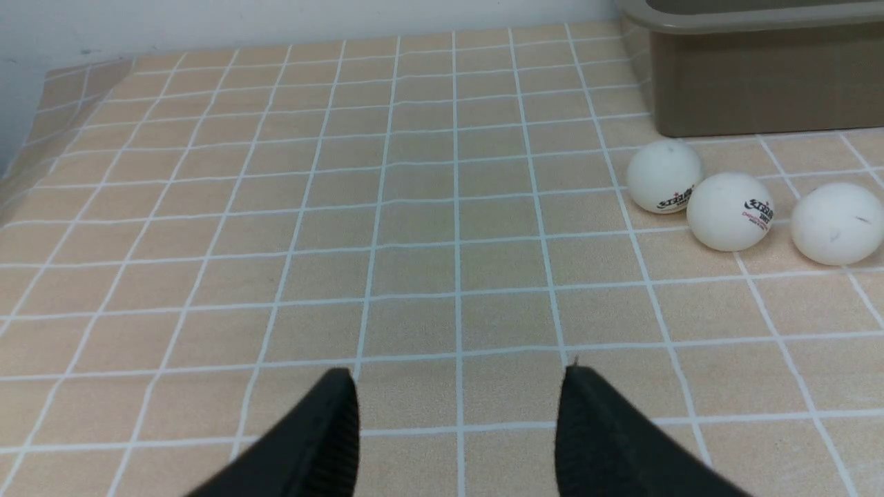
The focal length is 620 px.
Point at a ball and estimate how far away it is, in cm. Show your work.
Pixel: (839, 212)
Edge pixels: (837, 183), (837, 265)
Size in the image = 265 − 183 = 82 px
Physical size ≈ 3.9 cm
Distance = focal length × physical size / size in the image = 620 × 3.9 / 82 = 29.5 cm
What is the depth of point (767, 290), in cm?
30.3
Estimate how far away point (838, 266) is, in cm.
31.0
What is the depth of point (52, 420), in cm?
28.5
